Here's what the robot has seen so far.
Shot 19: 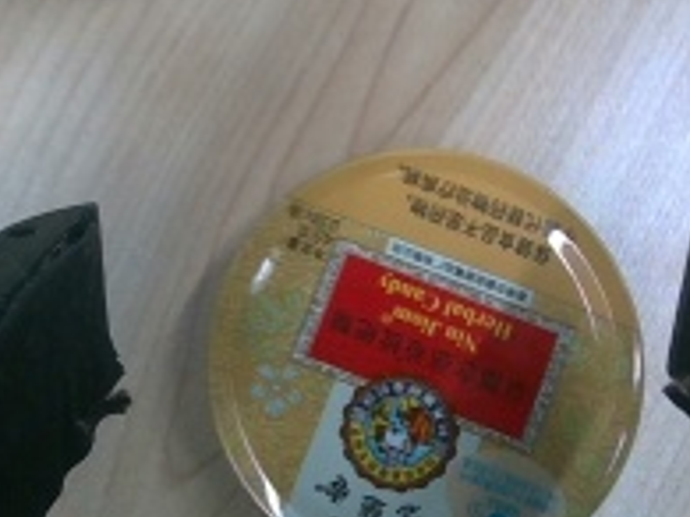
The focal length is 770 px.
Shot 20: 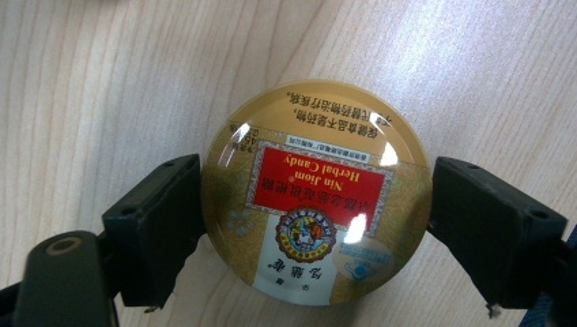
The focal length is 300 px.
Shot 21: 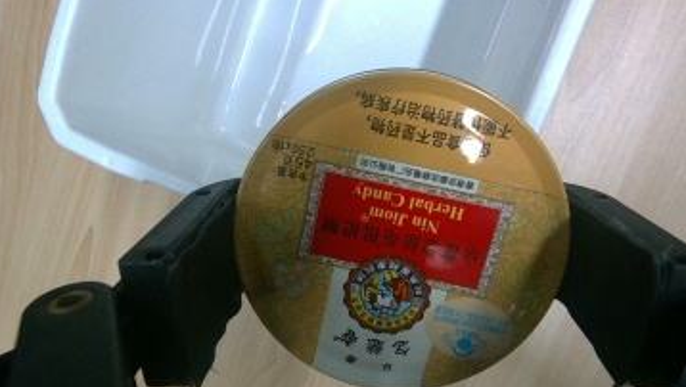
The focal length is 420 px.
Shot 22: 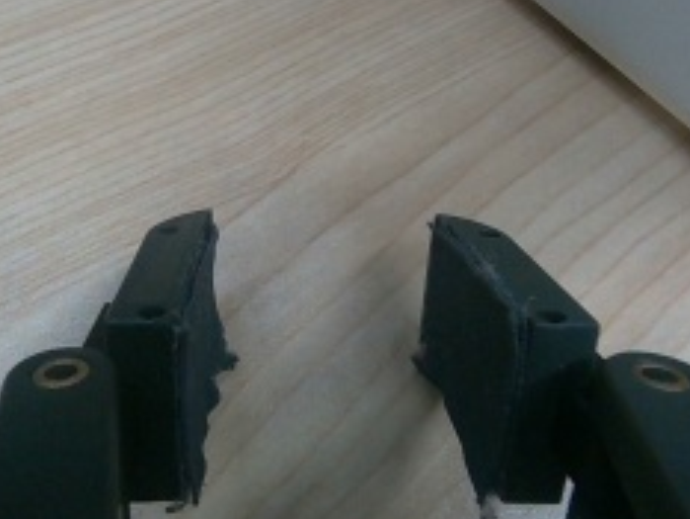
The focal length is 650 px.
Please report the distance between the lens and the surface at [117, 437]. About 5.8 cm.
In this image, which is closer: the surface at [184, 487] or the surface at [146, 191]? The surface at [184, 487], by the look of it.
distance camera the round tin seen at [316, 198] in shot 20 It's 8.2 cm away.
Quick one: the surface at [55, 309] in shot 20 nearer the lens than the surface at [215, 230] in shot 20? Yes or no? yes
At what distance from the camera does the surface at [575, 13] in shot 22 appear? Approximately 14.6 cm.
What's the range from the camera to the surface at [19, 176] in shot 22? Looks like 11.7 cm.
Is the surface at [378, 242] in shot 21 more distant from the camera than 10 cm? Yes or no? no
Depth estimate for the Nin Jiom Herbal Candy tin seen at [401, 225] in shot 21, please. It's 8.4 cm away.
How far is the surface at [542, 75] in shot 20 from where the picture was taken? Roughly 10.3 cm.
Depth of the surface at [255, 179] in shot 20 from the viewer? It's about 8.2 cm away.
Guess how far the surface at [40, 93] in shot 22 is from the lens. Approximately 12.7 cm.
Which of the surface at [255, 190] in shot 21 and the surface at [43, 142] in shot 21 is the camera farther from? It would be the surface at [43, 142] in shot 21.
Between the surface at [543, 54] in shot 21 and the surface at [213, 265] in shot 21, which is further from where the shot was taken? That would be the surface at [543, 54] in shot 21.
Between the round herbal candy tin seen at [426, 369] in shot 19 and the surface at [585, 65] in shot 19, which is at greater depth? It would be the surface at [585, 65] in shot 19.
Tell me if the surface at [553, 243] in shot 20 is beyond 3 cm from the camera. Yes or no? yes
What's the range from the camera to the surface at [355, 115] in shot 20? It's about 7.9 cm away.
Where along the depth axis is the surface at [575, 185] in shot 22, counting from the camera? That's 13.4 cm.
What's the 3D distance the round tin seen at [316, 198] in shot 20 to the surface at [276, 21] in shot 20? Around 6.4 cm.
